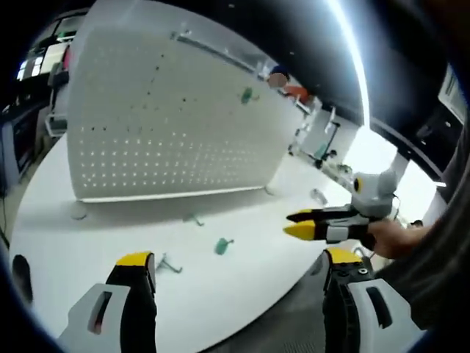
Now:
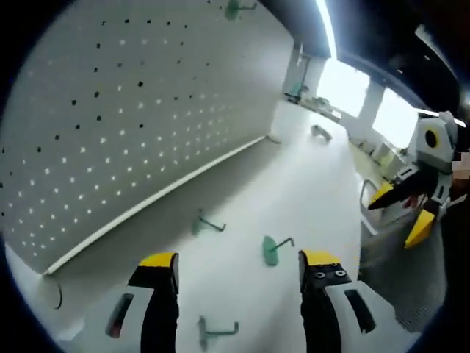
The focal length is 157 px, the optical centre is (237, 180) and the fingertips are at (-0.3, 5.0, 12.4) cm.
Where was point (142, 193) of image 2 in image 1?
[157, 190]
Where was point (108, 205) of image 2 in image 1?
[135, 187]
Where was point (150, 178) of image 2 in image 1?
[164, 184]
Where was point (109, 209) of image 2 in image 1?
[135, 189]
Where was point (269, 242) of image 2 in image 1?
[223, 241]
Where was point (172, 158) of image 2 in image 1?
[182, 178]
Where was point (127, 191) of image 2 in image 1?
[148, 185]
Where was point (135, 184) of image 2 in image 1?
[155, 183]
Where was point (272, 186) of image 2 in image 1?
[246, 218]
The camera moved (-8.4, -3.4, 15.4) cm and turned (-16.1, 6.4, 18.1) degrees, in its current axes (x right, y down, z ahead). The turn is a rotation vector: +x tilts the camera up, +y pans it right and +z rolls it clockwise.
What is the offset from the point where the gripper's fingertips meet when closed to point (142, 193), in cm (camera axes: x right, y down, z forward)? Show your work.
Same point in image 1: (157, 190)
Lens distortion: too large to triangulate
Depth by eye ≈ 20.4 cm
Right of the camera ≈ -14.2 cm
Down from the camera ≈ 2.1 cm
From the fingertips = (right, down, depth) - fingertips = (-14.2, 2.1, 20.4) - (-0.3, 5.0, 12.4) = (-13.9, -2.9, 8.0) cm
Between the fingers? no
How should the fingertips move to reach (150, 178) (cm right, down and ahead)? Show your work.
Same point in image 1: (164, 184)
Lens distortion: too large to triangulate
Depth by eye ≈ 20.6 cm
Right of the camera ≈ -12.7 cm
Down from the camera ≈ -0.3 cm
From the fingertips = (right, down, depth) - fingertips = (-12.7, -0.3, 20.6) - (-0.3, 5.0, 12.4) = (-12.4, -5.3, 8.2) cm
Between the fingers? no
